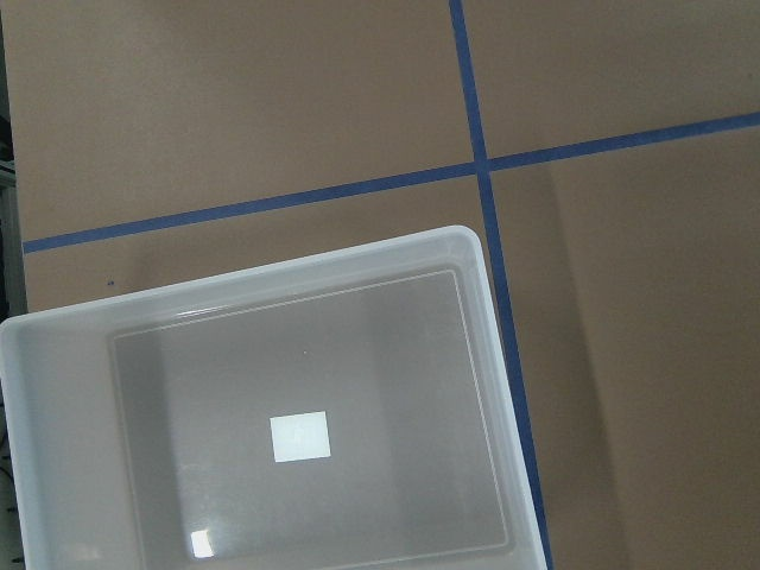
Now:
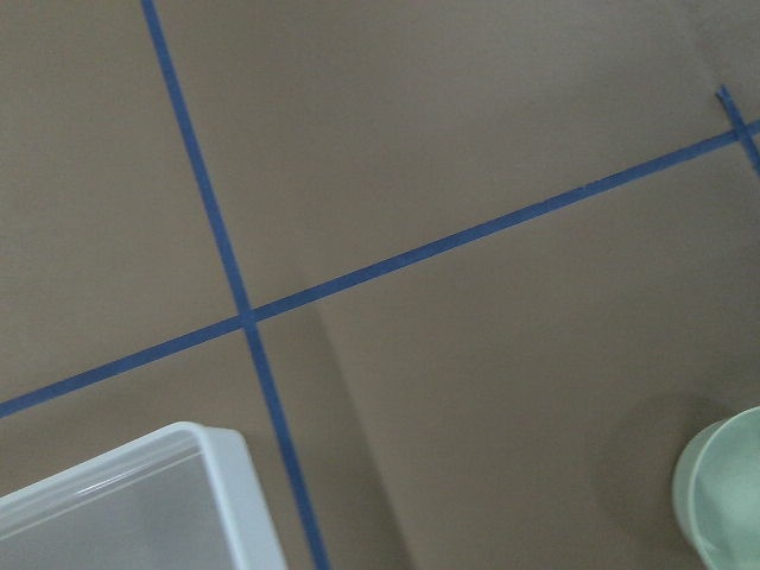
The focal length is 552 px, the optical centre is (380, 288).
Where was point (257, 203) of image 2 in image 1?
[508, 58]
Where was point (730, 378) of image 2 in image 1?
out of view
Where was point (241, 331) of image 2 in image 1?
[475, 177]
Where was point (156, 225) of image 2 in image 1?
[410, 65]
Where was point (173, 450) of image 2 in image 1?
[400, 270]
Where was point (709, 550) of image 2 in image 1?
out of view
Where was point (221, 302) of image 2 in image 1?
[461, 147]
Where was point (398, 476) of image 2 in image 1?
[598, 333]
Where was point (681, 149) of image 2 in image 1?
out of view
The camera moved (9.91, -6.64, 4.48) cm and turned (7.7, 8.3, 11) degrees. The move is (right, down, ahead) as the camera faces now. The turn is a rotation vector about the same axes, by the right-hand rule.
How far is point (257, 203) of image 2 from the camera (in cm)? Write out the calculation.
Same point in image 1: (508, 58)
Lens distortion: small
Corrected for the turn = (508, 58) rotated by (-7.7, -8.3, -11) degrees = (386, 132)
Parallax in x = 386 - 257 = 129 px
Pixels from centre = 386 - 380 = 6 px
Depth = (focal length * move right - pixels from centre * move ahead) / parallax = (552 * 9.91 - 6 * 4.48) / 129 = (5470.32 - 26.88) / 129 = 5443.44 / 129 = 42.2 cm
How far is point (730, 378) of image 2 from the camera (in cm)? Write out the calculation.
Same point in image 1: out of view, so can't triangulate
Estimated depth ~ 39.3 cm
